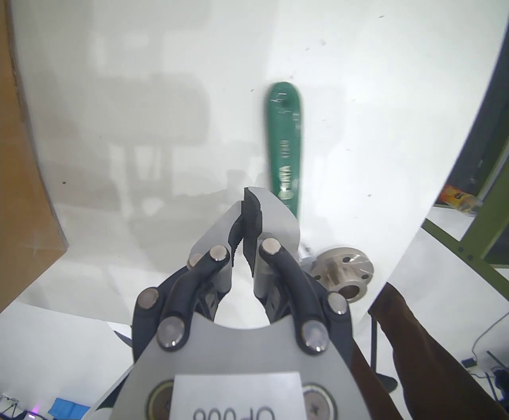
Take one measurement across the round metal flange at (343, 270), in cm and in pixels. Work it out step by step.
True size: about 4.7 cm
Opposite edges: (318, 255), (367, 284)
Size in pixels = sqrt((367 - 318)^2 + (284 - 255)^2) = 57 px
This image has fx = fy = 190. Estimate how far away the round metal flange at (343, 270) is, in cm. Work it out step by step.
Depth = focal length * true size / size in pixels = 190 * 4.7 / 57 = 15.7 cm
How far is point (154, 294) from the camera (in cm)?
7.3
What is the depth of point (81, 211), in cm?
15.7
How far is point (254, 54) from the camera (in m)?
0.10
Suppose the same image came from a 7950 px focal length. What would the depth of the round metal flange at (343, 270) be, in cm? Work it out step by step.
Depth = focal length * true size / size in pixels = 7950 * 4.7 / 57 = 655.5 cm
